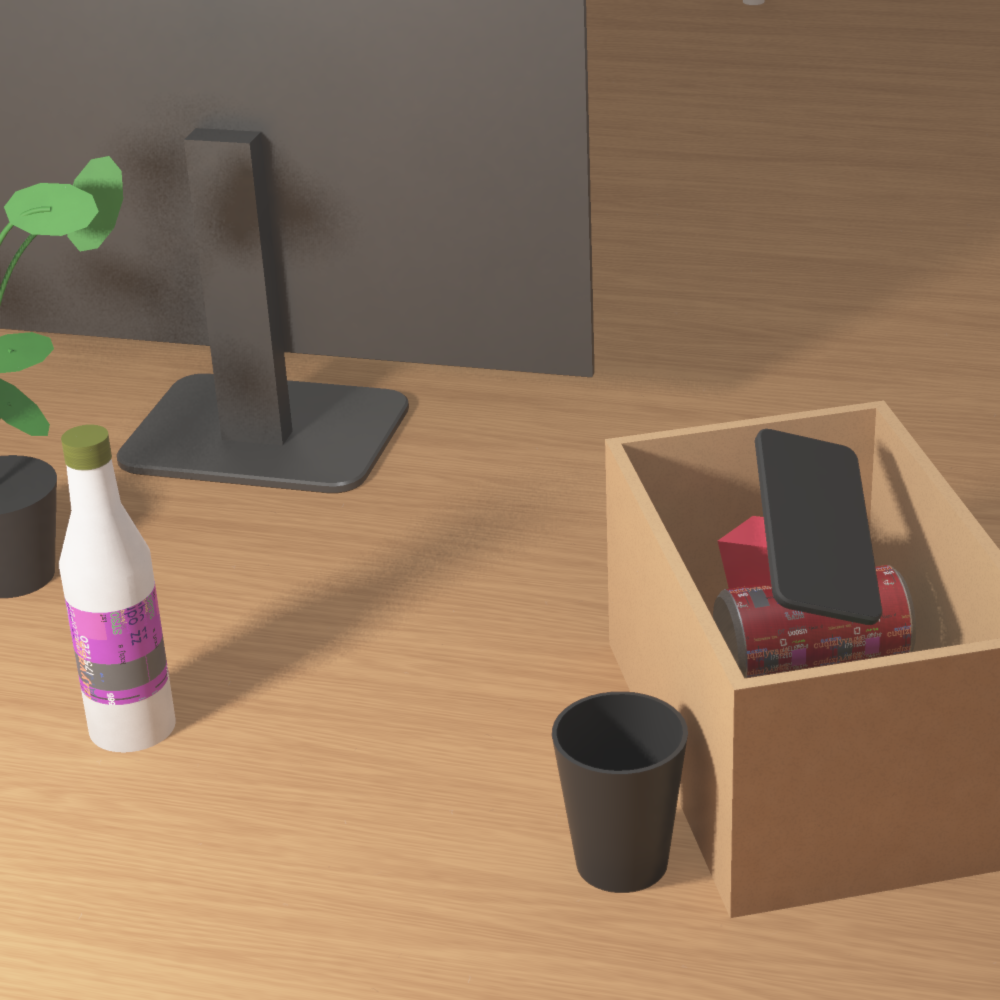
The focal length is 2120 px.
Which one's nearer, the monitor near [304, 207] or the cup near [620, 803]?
the cup
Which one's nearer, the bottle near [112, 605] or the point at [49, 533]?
the bottle near [112, 605]
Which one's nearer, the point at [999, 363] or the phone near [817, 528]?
the phone near [817, 528]
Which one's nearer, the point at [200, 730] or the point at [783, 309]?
the point at [200, 730]
